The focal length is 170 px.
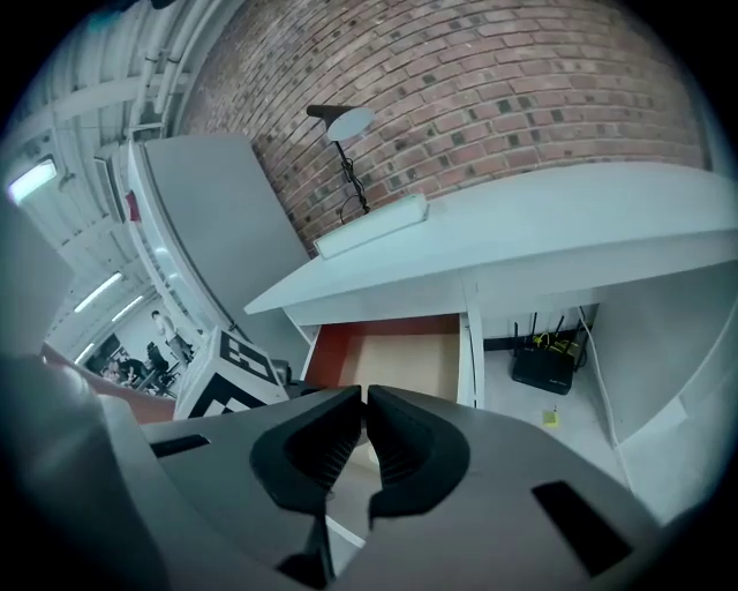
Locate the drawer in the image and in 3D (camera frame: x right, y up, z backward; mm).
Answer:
(403,358), at (72, -113, -326)

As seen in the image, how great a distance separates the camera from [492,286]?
568 millimetres

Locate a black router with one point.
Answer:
(542,371)

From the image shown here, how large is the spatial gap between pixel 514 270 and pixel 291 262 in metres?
0.90

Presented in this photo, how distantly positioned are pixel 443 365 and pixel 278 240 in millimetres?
779

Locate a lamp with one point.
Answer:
(339, 120)

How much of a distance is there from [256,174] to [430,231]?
91.0 cm

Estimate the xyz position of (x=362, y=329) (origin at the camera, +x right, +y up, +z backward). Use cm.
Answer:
(-0.8, -6.9, -40.8)

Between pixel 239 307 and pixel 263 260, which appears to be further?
pixel 263 260

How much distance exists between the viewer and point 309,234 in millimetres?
857

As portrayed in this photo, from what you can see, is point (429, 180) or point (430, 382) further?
point (429, 180)

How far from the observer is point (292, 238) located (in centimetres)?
77.5

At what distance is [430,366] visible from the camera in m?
0.29

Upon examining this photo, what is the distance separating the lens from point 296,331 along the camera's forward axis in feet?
2.38

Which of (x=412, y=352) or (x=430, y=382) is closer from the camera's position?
(x=430, y=382)

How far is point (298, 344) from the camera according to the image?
0.72 metres

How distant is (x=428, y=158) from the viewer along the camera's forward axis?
475 mm

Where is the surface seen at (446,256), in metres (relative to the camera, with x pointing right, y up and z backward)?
(0.044, 0.024, -0.089)

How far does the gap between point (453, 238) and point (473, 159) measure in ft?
1.96

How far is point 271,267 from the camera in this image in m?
0.67
